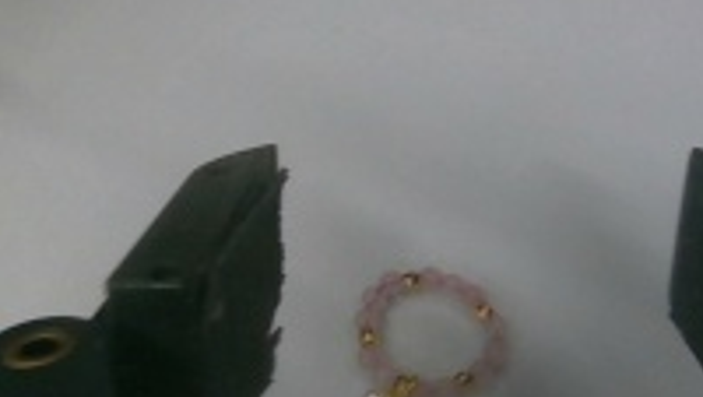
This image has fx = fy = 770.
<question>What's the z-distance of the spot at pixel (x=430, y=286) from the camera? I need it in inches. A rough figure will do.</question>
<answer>6 in from the camera.</answer>
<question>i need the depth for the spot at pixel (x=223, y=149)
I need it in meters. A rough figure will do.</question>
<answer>About 0.17 m.</answer>
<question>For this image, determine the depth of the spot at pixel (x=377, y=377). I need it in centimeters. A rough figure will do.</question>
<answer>About 14 cm from the camera.</answer>
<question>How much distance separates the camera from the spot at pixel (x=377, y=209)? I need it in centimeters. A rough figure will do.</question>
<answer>It's about 16 cm away.</answer>
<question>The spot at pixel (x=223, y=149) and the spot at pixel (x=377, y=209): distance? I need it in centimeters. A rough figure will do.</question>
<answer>Best guess: 4 cm.</answer>
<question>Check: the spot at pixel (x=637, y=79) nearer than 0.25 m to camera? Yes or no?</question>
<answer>yes</answer>
